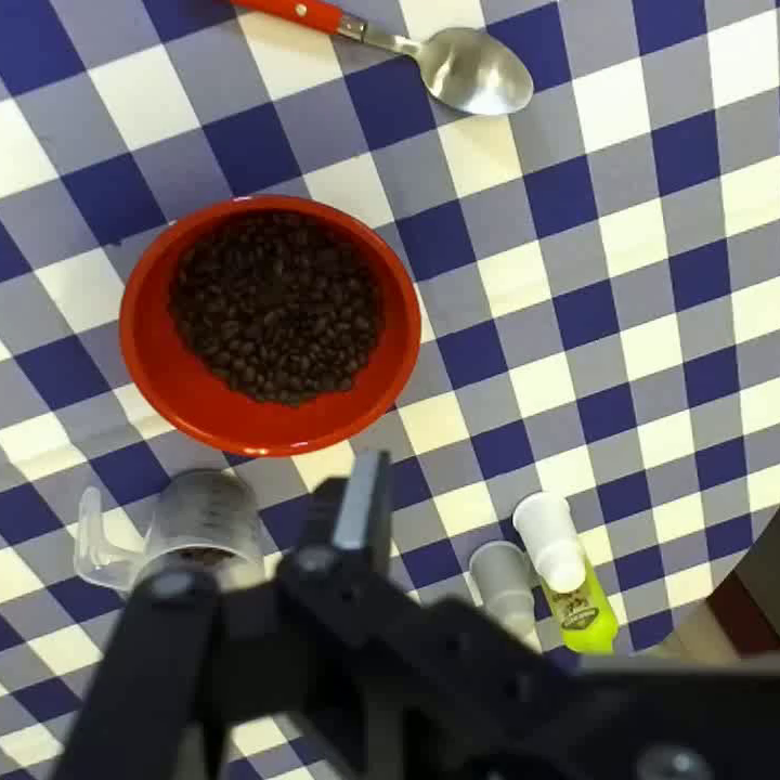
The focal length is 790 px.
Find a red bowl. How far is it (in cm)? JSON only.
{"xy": [245, 426], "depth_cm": 48.1}
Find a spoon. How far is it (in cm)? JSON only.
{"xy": [477, 77], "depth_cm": 42.9}
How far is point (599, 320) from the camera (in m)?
0.53
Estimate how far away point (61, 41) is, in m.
0.39
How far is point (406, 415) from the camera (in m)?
0.55
